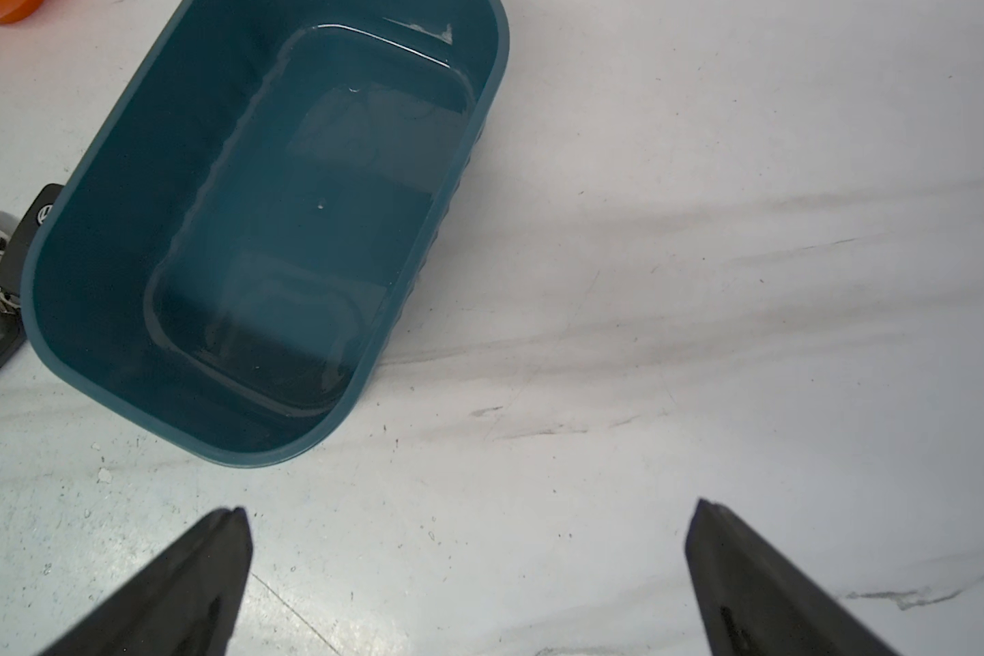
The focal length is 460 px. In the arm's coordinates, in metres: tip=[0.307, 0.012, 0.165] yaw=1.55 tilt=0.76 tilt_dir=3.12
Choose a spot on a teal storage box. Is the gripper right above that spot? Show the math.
Teal storage box: at (123, 205)
Going straight down, the gripper lands at: (463, 467)
Offset right in the image ≈ -0.177 m
Offset up in the image ≈ 0.119 m
Image right, in the arm's axes = (cos(yaw), sin(yaw)) = (cos(1.55), sin(1.55)) = (0.021, 1.000)
Image up, in the arm's axes = (-sin(yaw), cos(yaw)) = (-1.000, 0.021)
Move = offset right · image right + offset up · image up = -0.177 · (0.021, 1.000) + 0.119 · (-1.000, 0.021) = (-0.123, -0.175) m
New position = tip + move = (0.307, 0.012) + (-0.123, -0.175) = (0.184, -0.163) m
Distance to move = √((-0.123)² + (-0.175)²) = 0.214 m
Lined up (within 0.02 m)? 0.214 ≥ 0.02, so no
